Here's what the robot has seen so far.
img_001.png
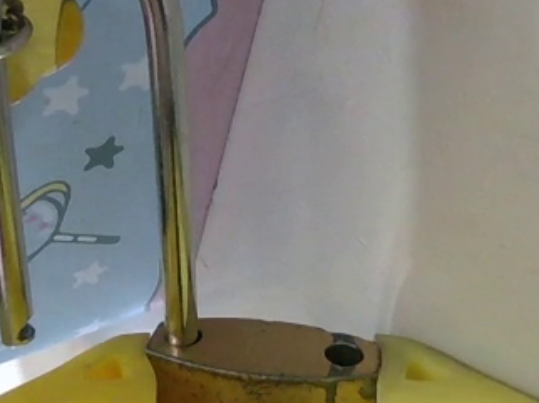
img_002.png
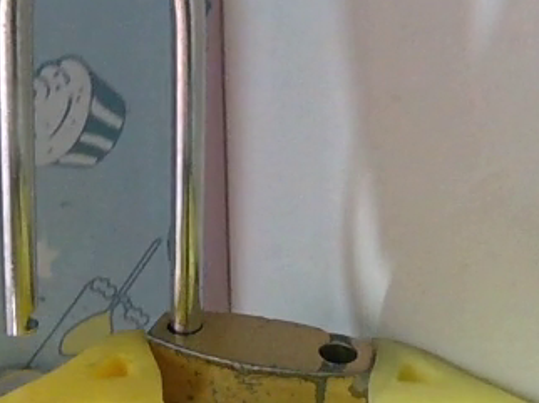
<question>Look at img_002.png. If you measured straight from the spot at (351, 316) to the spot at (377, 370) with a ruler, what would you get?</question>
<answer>approx. 15 millimeters</answer>
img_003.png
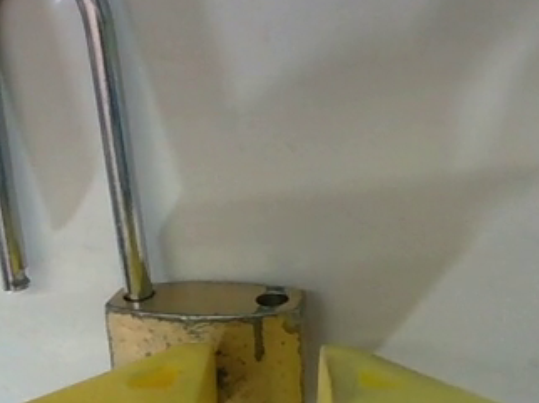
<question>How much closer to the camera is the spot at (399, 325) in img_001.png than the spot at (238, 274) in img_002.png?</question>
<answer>24 millimeters</answer>
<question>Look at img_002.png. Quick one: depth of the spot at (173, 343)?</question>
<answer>approx. 84 millimeters</answer>
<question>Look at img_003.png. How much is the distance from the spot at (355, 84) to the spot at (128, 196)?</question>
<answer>approx. 39 millimeters</answer>
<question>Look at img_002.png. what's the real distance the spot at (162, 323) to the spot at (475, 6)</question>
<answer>approx. 56 millimeters</answer>
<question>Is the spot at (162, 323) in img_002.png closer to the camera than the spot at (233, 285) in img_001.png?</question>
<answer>yep</answer>
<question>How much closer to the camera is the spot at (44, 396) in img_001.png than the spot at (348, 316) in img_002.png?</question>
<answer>23 millimeters</answer>
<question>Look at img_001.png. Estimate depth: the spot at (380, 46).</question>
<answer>approx. 86 millimeters</answer>
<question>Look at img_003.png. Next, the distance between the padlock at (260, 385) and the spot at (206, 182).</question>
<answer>approx. 31 millimeters</answer>
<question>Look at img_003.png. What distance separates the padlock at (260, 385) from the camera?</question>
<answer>approx. 100 millimeters</answer>
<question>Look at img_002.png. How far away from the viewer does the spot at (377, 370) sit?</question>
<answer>approx. 84 millimeters</answer>
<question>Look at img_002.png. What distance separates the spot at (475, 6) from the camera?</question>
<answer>approx. 69 millimeters</answer>
